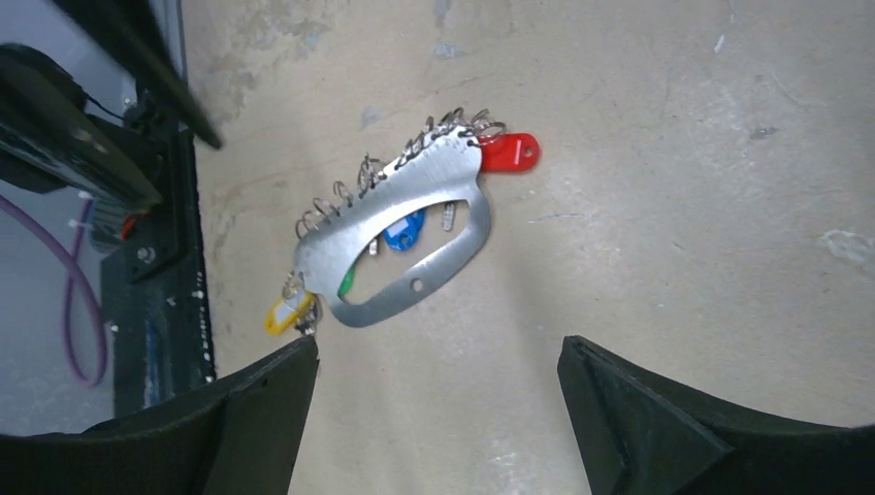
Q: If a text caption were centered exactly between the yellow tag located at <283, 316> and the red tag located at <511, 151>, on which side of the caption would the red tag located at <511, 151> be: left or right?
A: right
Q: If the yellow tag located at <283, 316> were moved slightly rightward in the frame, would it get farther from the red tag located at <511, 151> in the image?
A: no
